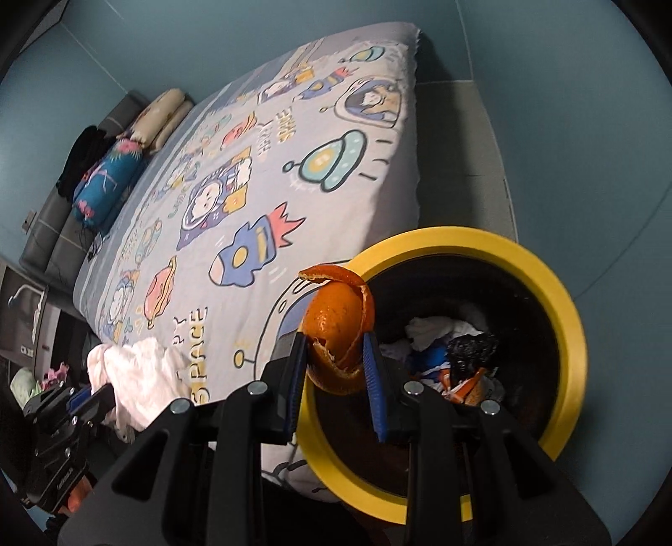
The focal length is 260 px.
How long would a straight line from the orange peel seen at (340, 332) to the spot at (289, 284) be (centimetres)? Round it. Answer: Approximately 25 cm
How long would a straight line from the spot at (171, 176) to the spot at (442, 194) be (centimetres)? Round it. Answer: Approximately 110 cm
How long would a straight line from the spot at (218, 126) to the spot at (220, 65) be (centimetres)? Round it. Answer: Approximately 104 cm
